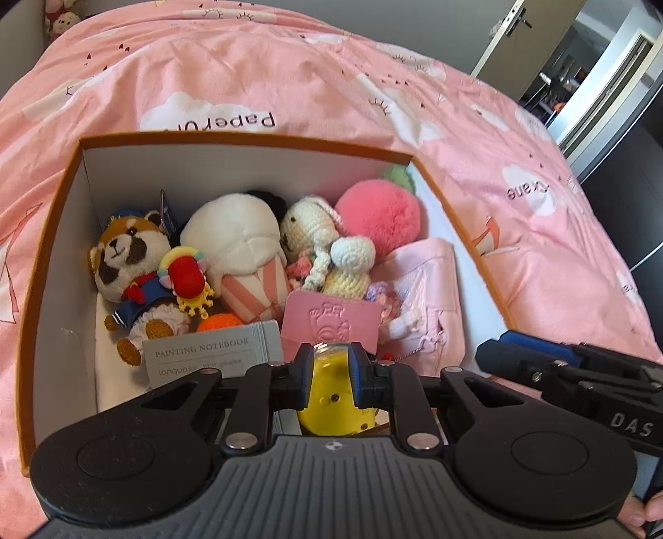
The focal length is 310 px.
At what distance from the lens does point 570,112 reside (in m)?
2.242

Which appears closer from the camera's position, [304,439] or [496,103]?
[304,439]

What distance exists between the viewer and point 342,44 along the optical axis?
0.610 metres

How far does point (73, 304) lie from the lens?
0.507 ft

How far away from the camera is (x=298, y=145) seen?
237mm

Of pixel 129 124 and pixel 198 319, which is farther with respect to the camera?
pixel 129 124

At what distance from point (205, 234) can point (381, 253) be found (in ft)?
0.477

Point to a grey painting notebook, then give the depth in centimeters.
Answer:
[207,357], 15.9 centimeters

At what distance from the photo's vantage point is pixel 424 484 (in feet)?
0.153

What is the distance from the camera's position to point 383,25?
1361 millimetres

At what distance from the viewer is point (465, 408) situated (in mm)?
72

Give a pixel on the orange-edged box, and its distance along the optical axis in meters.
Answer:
(249, 143), 0.221 meters

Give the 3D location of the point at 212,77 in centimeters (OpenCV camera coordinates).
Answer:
(-16.0, -26.5, 32.6)

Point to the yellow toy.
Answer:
(332,394)

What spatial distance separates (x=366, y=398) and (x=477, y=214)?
0.353 meters

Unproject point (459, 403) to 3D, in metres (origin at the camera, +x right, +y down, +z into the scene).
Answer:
(0.035, 0.035, 0.076)

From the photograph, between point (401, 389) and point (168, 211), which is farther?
point (168, 211)

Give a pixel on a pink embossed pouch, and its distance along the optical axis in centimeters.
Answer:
(332, 328), 21.9 centimeters

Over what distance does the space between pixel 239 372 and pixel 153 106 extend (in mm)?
339

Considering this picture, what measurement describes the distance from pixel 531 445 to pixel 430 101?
69.9cm

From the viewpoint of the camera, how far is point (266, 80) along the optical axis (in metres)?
0.366
